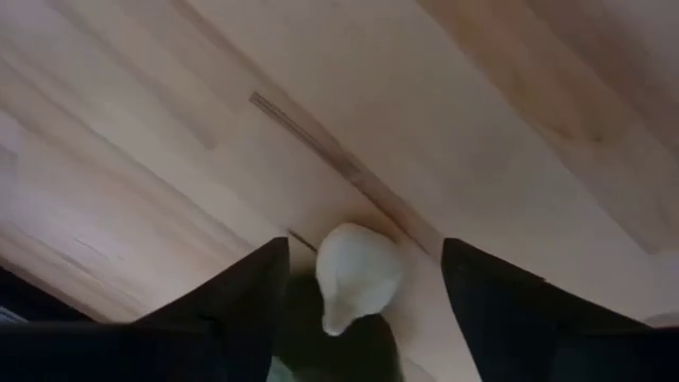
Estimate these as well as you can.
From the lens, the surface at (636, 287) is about 4.6 in away.
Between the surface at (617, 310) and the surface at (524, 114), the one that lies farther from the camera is the surface at (617, 310).
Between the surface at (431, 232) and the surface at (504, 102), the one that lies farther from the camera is the surface at (431, 232).
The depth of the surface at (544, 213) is 4.3 in.
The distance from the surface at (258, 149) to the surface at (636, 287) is 5.5 in.
